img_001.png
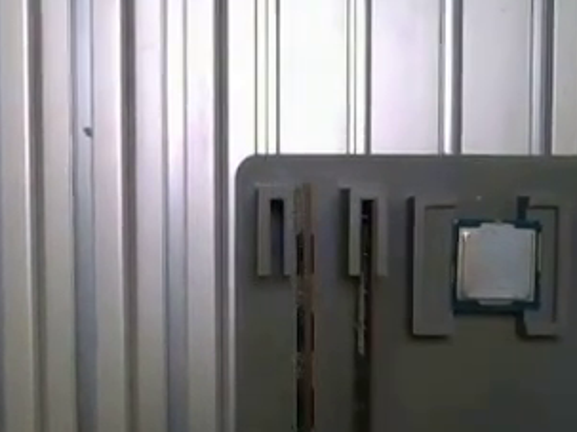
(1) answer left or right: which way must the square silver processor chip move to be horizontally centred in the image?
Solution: Left.
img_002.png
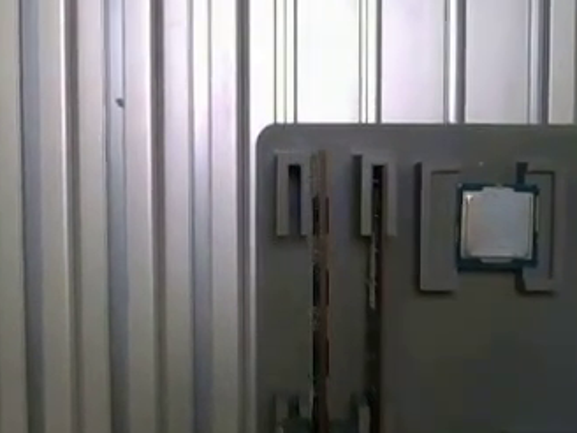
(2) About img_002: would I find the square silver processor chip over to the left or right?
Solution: Right.
